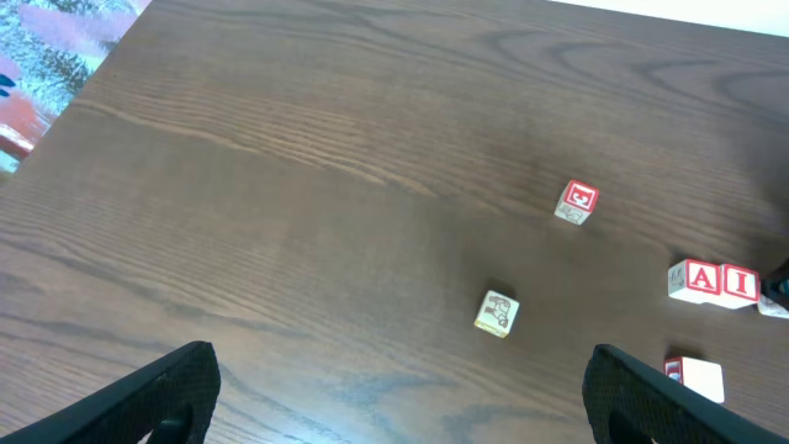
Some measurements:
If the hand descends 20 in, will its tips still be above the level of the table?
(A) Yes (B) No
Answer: (B)
